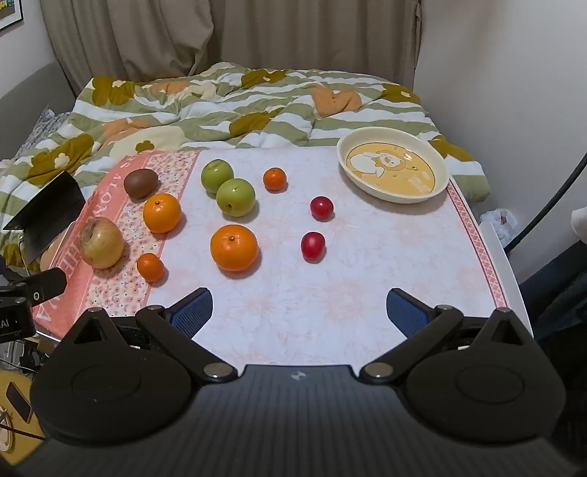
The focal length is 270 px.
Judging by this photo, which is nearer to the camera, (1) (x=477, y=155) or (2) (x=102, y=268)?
(2) (x=102, y=268)

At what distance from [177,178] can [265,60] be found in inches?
49.48

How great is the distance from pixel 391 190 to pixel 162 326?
40.2 centimetres

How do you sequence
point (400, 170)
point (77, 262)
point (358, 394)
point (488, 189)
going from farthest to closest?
point (488, 189) → point (400, 170) → point (77, 262) → point (358, 394)

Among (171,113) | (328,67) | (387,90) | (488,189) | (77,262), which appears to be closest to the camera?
(77,262)

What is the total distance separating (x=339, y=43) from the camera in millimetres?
1272

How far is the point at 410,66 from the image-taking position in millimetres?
1236

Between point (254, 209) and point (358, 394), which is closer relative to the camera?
point (358, 394)

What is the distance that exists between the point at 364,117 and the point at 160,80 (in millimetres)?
1091

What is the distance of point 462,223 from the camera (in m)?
0.374

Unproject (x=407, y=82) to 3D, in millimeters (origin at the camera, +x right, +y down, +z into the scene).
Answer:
(626, -812, 1309)

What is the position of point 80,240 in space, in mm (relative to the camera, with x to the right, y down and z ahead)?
(-296, 20, 290)

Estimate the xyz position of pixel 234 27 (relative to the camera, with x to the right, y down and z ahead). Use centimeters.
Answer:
(-32.6, -105.1, 115.0)

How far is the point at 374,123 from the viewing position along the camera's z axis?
0.915 metres

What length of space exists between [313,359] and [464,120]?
110.2cm

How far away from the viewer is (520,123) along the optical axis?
0.602 meters

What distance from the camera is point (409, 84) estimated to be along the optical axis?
4.303ft

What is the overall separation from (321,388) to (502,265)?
1.215ft

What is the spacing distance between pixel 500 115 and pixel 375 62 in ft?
3.020

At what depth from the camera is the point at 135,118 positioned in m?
0.890

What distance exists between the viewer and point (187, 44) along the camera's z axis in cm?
109.1

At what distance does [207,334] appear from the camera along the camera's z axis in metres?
0.275
